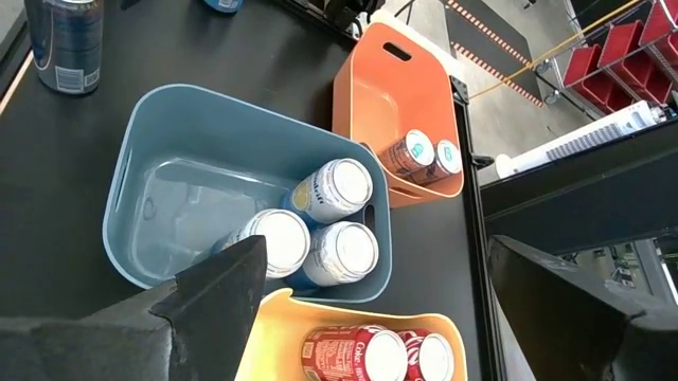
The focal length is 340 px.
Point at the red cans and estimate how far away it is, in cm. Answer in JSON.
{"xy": [382, 355], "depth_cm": 33.4}
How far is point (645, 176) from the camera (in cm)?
121.3
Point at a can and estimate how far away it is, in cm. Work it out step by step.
Location: (65, 38)
Edge pixels: (31, 47), (101, 47)
Span in the image = 101 - 31 = 70 px
Actual span: about 6.5 cm
Distance from the camera = focal length * actual span / span in the image = 340 * 6.5 / 70 = 31.6 cm
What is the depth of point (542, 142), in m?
3.35
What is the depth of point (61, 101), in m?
0.36
